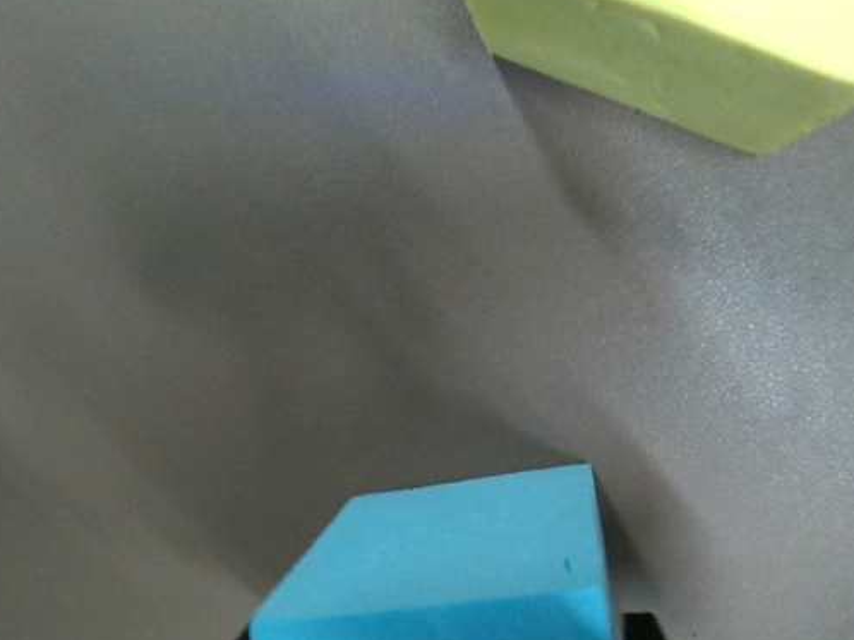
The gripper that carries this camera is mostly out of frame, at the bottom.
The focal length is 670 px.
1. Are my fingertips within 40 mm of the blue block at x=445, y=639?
Nope
